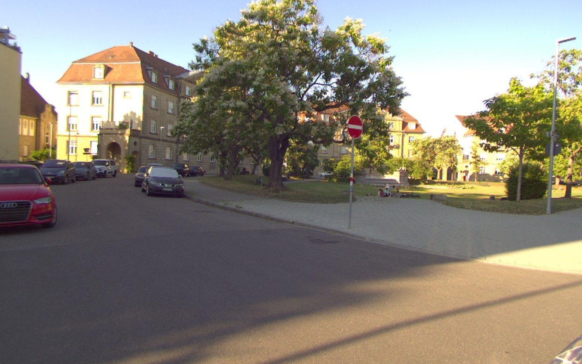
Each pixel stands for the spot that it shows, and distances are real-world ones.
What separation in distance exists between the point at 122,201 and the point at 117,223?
516 cm

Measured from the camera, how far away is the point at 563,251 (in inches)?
331

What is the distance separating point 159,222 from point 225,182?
60.6ft

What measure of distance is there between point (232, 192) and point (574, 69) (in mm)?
24237

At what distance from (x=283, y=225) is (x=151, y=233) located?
3612 mm

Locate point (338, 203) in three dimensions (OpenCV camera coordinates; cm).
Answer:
(190, 84, 1548)

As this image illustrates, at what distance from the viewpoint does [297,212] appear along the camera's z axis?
12601 millimetres

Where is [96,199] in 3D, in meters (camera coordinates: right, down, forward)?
(-7.69, 0.65, 14.37)

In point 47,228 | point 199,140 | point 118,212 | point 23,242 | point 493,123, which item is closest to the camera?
point 23,242

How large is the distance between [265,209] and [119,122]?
5044 cm

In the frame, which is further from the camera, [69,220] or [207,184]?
[207,184]

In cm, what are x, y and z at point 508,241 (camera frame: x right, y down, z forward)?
(499, 132, 904)

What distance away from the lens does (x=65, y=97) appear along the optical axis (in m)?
59.3

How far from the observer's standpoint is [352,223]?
1067 centimetres

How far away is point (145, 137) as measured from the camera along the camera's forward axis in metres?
59.2

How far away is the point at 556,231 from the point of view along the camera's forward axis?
1087 centimetres

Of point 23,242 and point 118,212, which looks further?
point 118,212

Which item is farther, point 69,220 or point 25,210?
point 69,220

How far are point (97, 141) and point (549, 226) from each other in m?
57.8

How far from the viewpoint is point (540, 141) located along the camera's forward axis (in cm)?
1945

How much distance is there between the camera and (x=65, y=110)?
5931 cm

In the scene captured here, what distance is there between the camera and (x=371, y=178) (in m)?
76.6

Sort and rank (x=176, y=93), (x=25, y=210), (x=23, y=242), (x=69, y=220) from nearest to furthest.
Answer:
(x=23, y=242)
(x=25, y=210)
(x=69, y=220)
(x=176, y=93)
